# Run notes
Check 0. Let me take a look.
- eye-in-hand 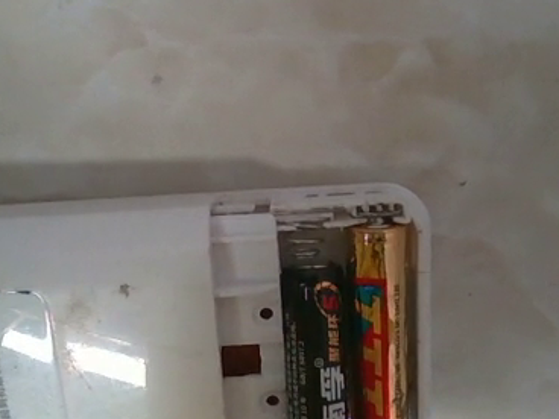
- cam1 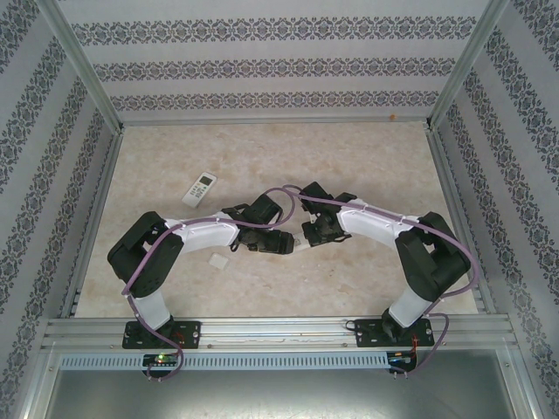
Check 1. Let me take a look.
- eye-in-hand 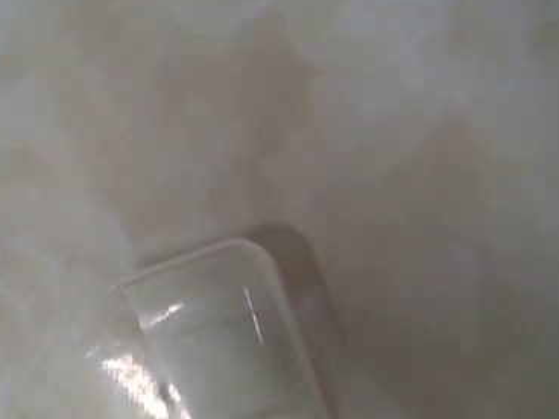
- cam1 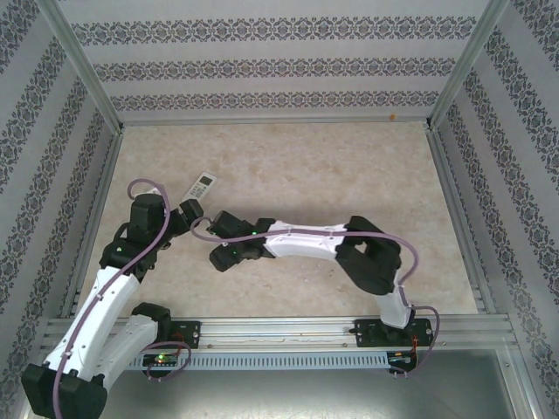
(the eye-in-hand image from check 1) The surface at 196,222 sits 137 mm from the camera.
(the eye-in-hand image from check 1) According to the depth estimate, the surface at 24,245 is 145 mm from the camera.
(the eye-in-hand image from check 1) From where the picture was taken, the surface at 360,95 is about 132 mm away.
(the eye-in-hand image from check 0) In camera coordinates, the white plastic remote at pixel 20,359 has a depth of 95 mm.
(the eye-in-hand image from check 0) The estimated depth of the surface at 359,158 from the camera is 105 mm.
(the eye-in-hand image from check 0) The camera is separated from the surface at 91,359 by 95 mm.
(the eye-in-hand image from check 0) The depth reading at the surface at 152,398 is 95 mm.
